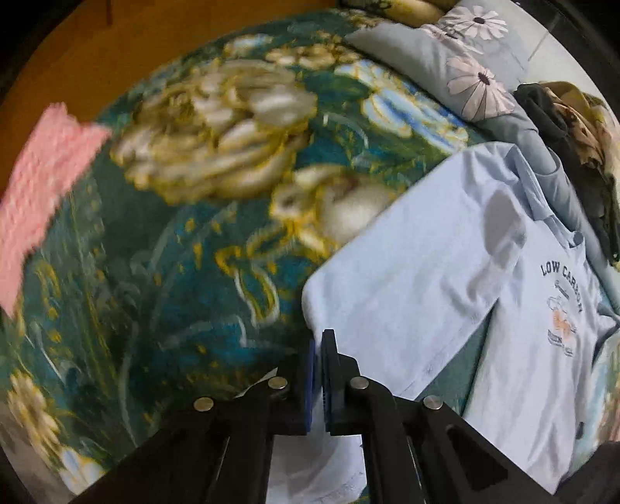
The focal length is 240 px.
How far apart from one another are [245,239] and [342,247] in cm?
6.2

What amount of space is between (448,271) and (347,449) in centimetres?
13.9

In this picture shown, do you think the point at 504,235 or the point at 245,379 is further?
the point at 504,235

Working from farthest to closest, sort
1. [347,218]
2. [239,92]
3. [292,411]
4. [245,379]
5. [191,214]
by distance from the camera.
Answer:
[239,92] → [347,218] → [191,214] → [245,379] → [292,411]

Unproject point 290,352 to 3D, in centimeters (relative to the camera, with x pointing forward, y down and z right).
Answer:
(12.9, 4.5, -1.4)

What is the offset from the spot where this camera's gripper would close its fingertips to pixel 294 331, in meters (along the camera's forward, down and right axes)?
(0.002, -0.001, -0.012)

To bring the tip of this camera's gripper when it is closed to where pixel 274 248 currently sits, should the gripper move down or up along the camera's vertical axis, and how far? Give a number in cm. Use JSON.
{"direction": "up", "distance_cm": 5.0}

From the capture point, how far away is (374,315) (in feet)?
0.460

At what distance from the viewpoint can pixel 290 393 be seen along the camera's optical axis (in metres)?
0.077

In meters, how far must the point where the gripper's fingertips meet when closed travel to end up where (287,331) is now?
0.016

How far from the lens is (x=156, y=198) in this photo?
13.8 cm

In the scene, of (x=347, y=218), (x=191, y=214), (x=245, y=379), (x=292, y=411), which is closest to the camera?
(x=292, y=411)

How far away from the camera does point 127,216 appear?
0.129 m

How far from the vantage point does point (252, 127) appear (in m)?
0.172

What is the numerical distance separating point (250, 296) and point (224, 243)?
0.123ft

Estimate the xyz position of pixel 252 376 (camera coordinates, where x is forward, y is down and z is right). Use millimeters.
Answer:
(120, 57, -35)

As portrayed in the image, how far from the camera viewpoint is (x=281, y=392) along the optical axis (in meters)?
0.074

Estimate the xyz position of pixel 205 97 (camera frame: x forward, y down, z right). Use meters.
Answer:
(0.178, -0.183, -0.114)

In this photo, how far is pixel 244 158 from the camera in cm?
16.1

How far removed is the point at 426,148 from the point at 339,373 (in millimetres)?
234

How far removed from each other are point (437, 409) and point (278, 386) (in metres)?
0.056

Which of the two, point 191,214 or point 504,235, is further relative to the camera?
point 504,235

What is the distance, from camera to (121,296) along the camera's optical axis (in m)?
0.113

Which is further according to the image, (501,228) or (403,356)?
(501,228)

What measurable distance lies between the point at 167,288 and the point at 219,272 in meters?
0.035

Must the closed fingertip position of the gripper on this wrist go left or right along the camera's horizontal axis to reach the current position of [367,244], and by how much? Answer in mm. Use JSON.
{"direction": "right", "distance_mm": 35}

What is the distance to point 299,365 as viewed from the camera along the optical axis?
93 mm
